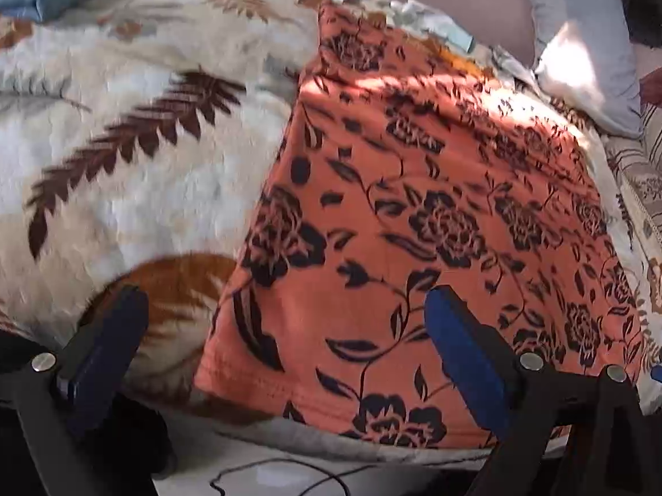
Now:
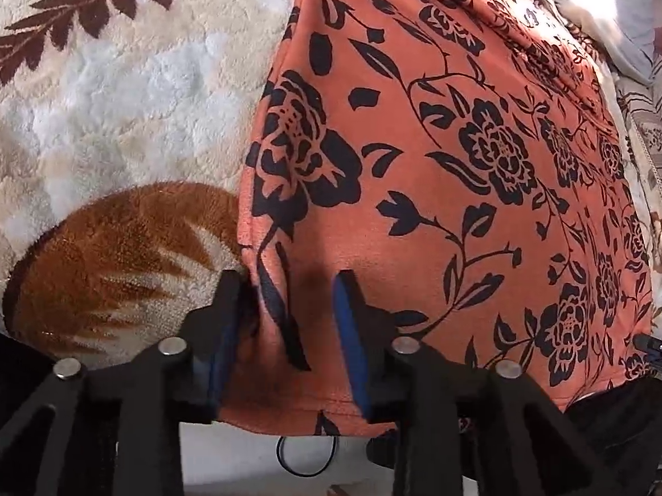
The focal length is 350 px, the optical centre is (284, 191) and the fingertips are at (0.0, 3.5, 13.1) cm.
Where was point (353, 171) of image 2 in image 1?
[320, 246]
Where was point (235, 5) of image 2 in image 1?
[244, 136]
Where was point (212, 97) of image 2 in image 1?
[227, 200]
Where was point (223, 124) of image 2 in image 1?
[234, 218]
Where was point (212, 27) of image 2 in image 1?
[228, 153]
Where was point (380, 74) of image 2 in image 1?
[345, 181]
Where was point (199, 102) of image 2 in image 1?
[219, 203]
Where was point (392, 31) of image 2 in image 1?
[358, 147]
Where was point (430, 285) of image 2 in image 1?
[379, 323]
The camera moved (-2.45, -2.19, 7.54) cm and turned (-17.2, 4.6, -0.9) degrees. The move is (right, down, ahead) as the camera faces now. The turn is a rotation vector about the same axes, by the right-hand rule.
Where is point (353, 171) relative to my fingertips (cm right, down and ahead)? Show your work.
Match in image 1: (320, 246)
Lens distortion: small
With the camera's turn undone = (320, 246) rotated by (17.2, -4.6, 0.9) degrees = (291, 140)
Disparity in x = 291 − 353 = -62 px
Pixels from centre = 291 − 284 = 7 px
Depth = (focal length × move right − pixels from centre × move ahead) / disparity = (350 × (-2.45) − 7 × 7.54) / (-62) = (-857.5 − 52.78) / (-62) = -910.28 / (-62) = 14.7 cm
Right of the camera = (x − centre x) × depth / focal length = (353 − 284) × 14.7 / 350 = 2.9 cm
Down from the camera = (y − centre y) × depth / focal length = (171 − 191) × 14.7 / 350 = -0.8 cm
From the fingertips = (right, down, depth) − fingertips = (2.9, -0.8, 14.7) − (0.0, 3.5, 13.1) = (2.9, -4.3, 1.6) cm
Would closing now pinch that exact spot? no
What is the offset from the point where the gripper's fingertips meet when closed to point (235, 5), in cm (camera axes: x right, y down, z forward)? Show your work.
Match in image 1: (244, 136)
Lens distortion: too large to triangulate
Depth by eye ≈ 16.5 cm
Right of the camera ≈ -2.6 cm
Down from the camera ≈ -9.8 cm
From the fingertips = (right, down, depth) − fingertips = (-2.6, -9.8, 16.5) − (0.0, 3.5, 13.1) = (-2.6, -13.3, 3.4) cm
Would closing now pinch that exact spot? no
